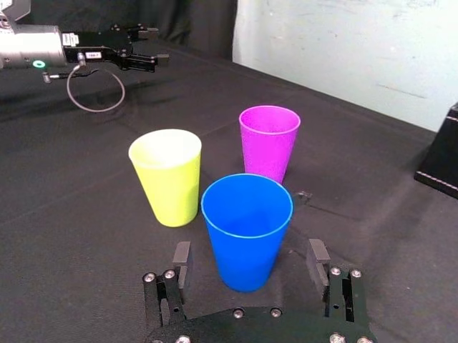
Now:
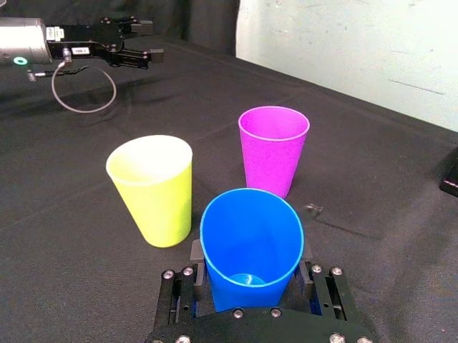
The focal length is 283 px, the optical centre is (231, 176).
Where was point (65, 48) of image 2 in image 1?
[79, 53]
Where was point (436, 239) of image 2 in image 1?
[408, 219]
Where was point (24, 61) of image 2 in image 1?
[42, 64]
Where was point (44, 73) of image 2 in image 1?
[58, 76]
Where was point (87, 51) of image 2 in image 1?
[99, 56]
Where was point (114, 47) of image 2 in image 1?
[124, 52]
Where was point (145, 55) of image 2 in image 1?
[153, 59]
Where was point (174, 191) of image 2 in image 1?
[186, 175]
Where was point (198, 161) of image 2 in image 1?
[201, 155]
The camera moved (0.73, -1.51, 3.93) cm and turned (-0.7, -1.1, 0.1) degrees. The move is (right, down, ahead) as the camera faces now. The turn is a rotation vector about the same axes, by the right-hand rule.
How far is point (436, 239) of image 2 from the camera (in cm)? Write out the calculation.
In image 1: (408, 219)
Lens distortion: small
Corrected for the turn = (408, 219) rotated by (0.7, 1.1, -0.1) degrees = (415, 216)
Disparity in y = 216 − 239 = -23 px
Pixels from centre = 216 − 176 = 40 px
Depth = (focal length × move down − pixels from centre × move ahead) ÷ disparity = (283 × (-1.51) − 40 × 3.93) ÷ (-23) = (-427.33 − 157.2) ÷ (-23) = -584.53 ÷ (-23) = 25.4 cm
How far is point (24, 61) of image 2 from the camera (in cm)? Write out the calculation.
In image 1: (42, 64)
Lens distortion: small
Corrected for the turn = (42, 64) rotated by (0.7, 1.1, -0.1) degrees = (49, 62)
Disparity in x = 49 − 24 = 25 px
Pixels from centre = 49 − 231 = -182 px
Depth = (focal length × move right − pixels from centre × move ahead) ÷ disparity = (283 × 0.73 − (-182) × 3.93) ÷ 25 = (206.59 − (-715.26)) ÷ 25 = 921.85 ÷ 25 = 36.9 cm
